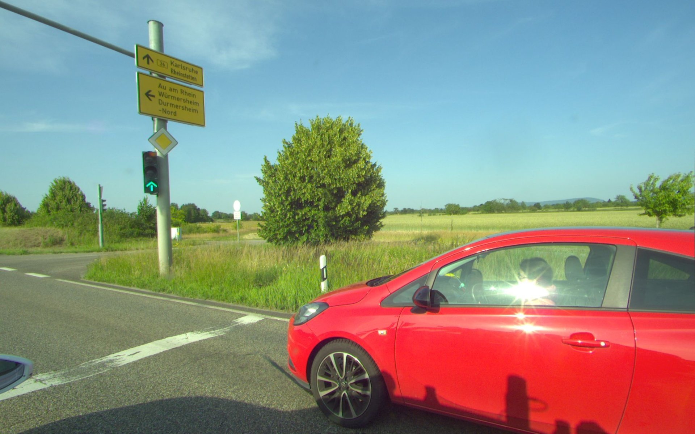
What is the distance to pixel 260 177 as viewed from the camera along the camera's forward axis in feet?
61.2

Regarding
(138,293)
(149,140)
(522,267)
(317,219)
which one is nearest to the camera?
(522,267)

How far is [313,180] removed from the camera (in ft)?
57.9

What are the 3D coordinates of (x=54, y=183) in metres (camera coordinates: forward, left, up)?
(38.25, 31.54, 4.16)

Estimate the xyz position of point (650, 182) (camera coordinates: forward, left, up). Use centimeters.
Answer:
(2160, -1840, 241)

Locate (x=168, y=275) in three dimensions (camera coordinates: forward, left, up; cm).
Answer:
(964, 487, -135)

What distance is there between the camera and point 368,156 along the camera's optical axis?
18467 millimetres

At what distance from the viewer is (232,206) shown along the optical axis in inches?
807

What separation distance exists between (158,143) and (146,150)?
0.40m

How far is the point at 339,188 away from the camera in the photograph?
17.6 meters

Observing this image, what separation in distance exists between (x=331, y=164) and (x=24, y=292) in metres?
11.9

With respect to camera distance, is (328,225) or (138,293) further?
(328,225)

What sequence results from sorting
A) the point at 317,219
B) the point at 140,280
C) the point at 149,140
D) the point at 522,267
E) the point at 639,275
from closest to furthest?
1. the point at 639,275
2. the point at 522,267
3. the point at 140,280
4. the point at 149,140
5. the point at 317,219

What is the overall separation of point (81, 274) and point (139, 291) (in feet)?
15.8

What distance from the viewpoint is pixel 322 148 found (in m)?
17.6

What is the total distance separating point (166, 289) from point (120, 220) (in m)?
25.3

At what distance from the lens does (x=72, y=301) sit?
7.26m

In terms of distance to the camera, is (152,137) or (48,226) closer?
(152,137)

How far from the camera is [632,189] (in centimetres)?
2222

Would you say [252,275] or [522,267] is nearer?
[522,267]

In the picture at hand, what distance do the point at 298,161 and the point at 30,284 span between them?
11005 millimetres

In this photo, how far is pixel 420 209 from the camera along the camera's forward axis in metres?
32.5

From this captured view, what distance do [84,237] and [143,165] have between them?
21163 millimetres
